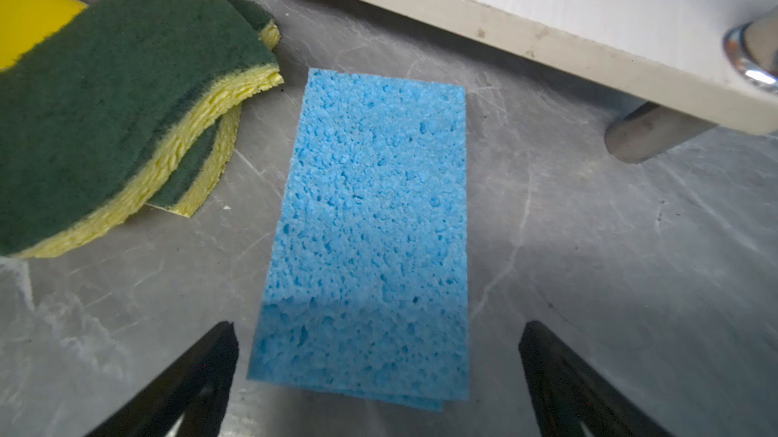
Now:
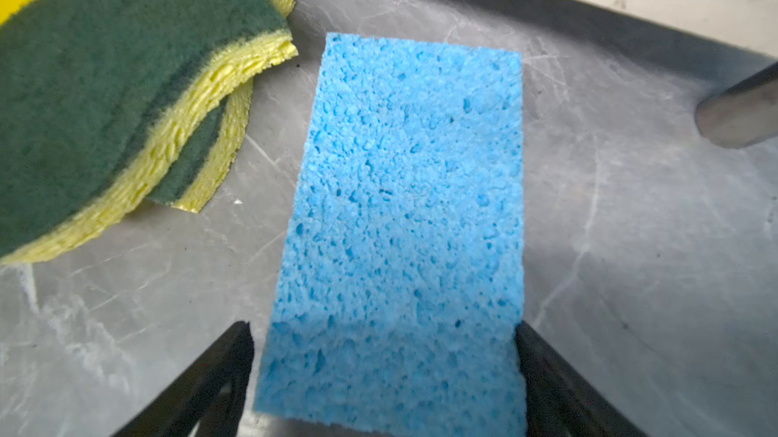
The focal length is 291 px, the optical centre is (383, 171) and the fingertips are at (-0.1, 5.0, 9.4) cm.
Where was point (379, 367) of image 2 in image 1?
[352, 337]
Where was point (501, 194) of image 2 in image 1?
[449, 197]
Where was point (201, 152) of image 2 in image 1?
[197, 163]
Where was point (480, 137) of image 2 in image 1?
[433, 153]
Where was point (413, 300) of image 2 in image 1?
[380, 282]
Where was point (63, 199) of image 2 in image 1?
[83, 200]
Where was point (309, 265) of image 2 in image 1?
[294, 257]
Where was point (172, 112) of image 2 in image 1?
[176, 129]
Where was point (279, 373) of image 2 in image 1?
[269, 347]
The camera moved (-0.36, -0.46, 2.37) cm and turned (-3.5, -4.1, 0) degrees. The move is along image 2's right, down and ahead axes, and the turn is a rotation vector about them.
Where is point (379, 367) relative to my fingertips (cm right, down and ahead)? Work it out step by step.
Match in image 1: (352, 337)
Lens distortion: small
Corrected for the turn = (352, 337) rotated by (3.5, 4.1, 0) degrees = (374, 313)
Shift in y = 313 - 367 = -54 px
Pixels from centre = 313 - 171 = 142 px
Depth = (focal length * move down - pixels from centre * move ahead) / shift = (291 * (-0.46) - 142 * 2.37) / (-54) = (-133.86 - 336.54) / (-54) = -470.4 / (-54) = 8.7 cm
Right of the camera ~ -0.1 cm
Down from the camera ~ 5.5 cm
Offset = (right, down, depth) - fingertips = (-0.1, 5.5, 8.7) - (-0.1, 5.0, 9.4) = (0.0, 0.5, -0.7) cm
Between the fingers? yes
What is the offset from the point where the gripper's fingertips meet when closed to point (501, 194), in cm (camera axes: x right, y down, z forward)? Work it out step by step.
Match in image 1: (449, 197)
Lens distortion: small
Corrected for the turn = (449, 197) rotated by (3.5, 4.1, 0) degrees = (471, 179)
Shift in x = 471 - 501 = -30 px
Pixels from centre = 471 - 383 = 88 px
Depth = (focal length * move right - pixels from centre * move ahead) / shift = (291 * (-0.36) - 88 * 2.37) / (-30) = (-104.76 - 208.56) / (-30) = -313.32 / (-30) = 10.4 cm
Right of the camera = (x - centre x) * depth / focal length = (501 - 383) * 10.4 / 291 = 4.2 cm
Down from the camera = (y - centre y) * depth / focal length = (194 - 171) * 10.4 / 291 = 0.8 cm
Offset = (right, down, depth) - fingertips = (4.2, 0.8, 10.4) - (-0.1, 5.0, 9.4) = (4.3, -4.2, 1.0) cm
Between the fingers? no
